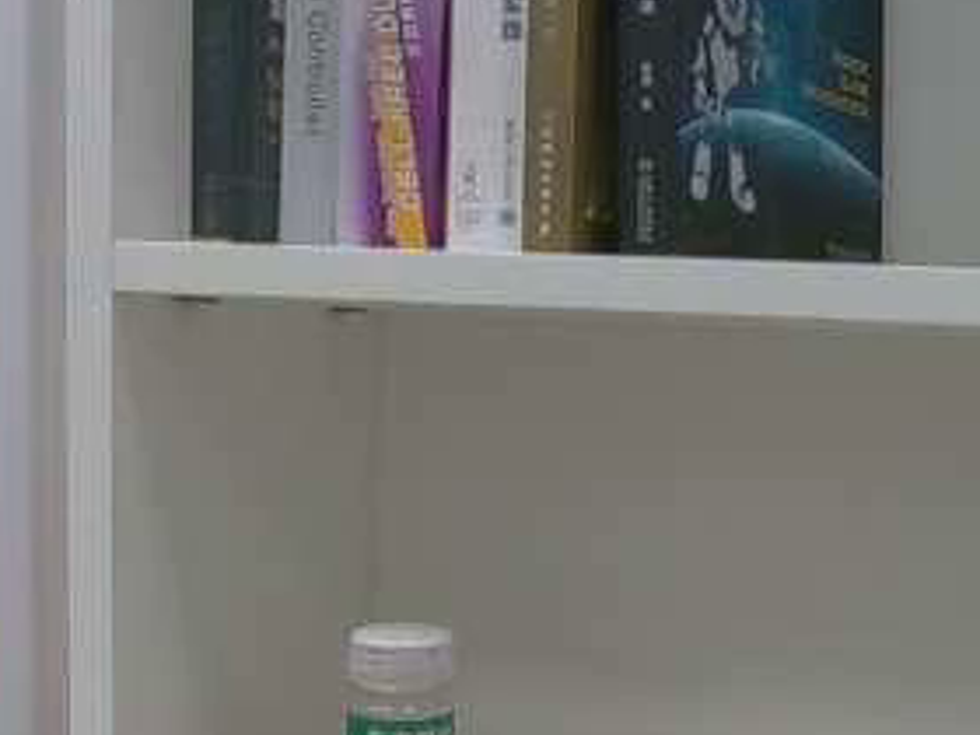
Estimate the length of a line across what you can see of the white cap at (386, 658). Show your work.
Real size ≈ 3.8 cm
Opposite edges: (348, 658), (453, 658)
Apparent size = 453 - 348 = 105 px
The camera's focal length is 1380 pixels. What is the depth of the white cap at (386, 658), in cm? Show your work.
Distance from the camera = focal length × real size / apparent size = 1380 × 3.8 / 105 = 49.9 cm
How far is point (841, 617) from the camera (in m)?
0.690
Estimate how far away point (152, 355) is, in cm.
51.3
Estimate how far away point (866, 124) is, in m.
0.631
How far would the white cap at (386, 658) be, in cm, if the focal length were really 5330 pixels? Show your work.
Distance from the camera = focal length × real size / apparent size = 5330 × 3.8 / 105 = 192.9 cm
